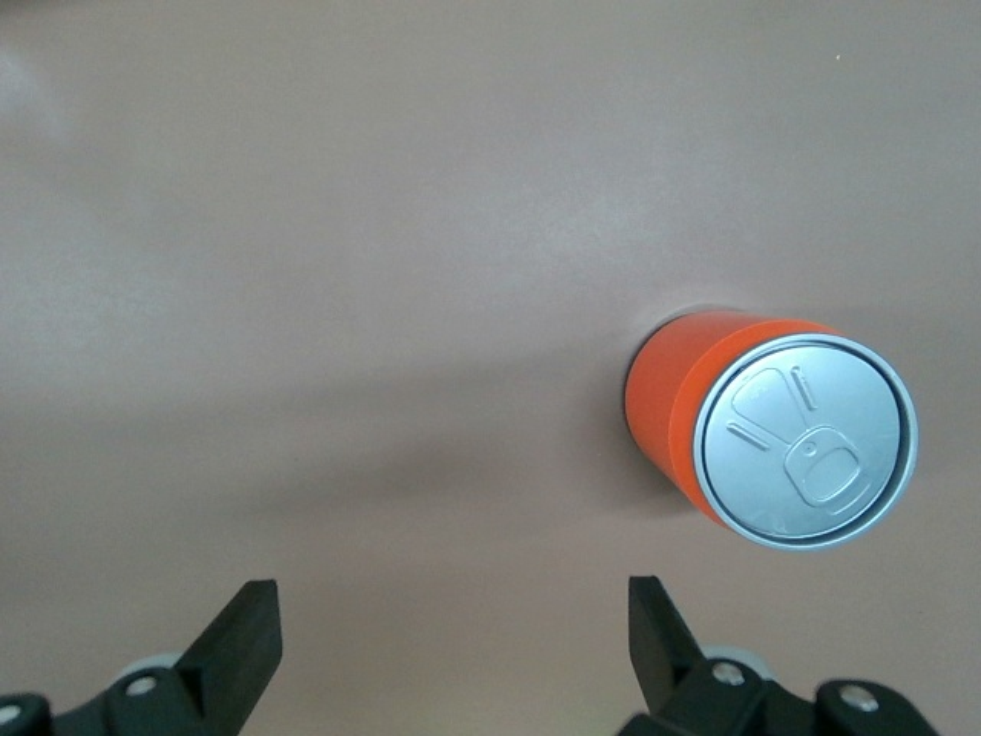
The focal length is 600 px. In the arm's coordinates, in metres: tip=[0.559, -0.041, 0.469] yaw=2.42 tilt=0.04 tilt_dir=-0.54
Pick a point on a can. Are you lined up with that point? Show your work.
Can: at (782, 425)
Where the gripper would land: (496, 372)
Error right in the picture ≈ 0.214 m
Error up in the picture ≈ -0.017 m
Picture right, in the arm's axes = (cos(yaw), sin(yaw)) = (cos(2.42), sin(2.42)) = (-0.751, 0.661)
Picture up, in the arm's axes = (-sin(yaw), cos(yaw)) = (-0.661, -0.751)
Move = error right * picture right + error up * picture up = 0.214 * (-0.751, 0.661) + (-0.017) * (-0.661, -0.751) = (-0.149, 0.154) m
New position = tip + move = (0.559, -0.041) + (-0.149, 0.154) = (0.410, 0.113) m
Distance to move = sqrt((-0.149)^2 + 0.154^2) = 0.214 m
Lined up (within 0.02 m)? 0.214 >= 0.02, so no
